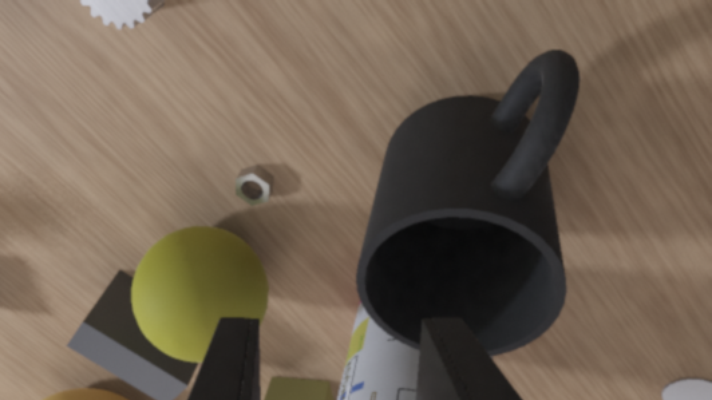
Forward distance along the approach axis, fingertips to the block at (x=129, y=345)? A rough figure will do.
Moving straight along its axis, the tool tip reaches the level of the block at (x=129, y=345) after 0.18 m.
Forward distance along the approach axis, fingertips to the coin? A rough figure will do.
Moving straight along its axis, the tool tip reaches the level of the coin after 0.15 m.
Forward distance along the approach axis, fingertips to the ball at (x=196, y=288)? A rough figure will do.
Moving straight along its axis, the tool tip reaches the level of the ball at (x=196, y=288) after 0.13 m.
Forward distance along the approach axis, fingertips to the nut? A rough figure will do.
Moving straight along its axis, the tool tip reaches the level of the nut after 0.17 m.
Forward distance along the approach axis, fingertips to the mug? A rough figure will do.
Moving straight along its axis, the tool tip reaches the level of the mug after 0.08 m.
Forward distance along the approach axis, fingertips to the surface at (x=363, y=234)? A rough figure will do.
Moving straight along its axis, the tool tip reaches the level of the surface at (x=363, y=234) after 0.17 m.
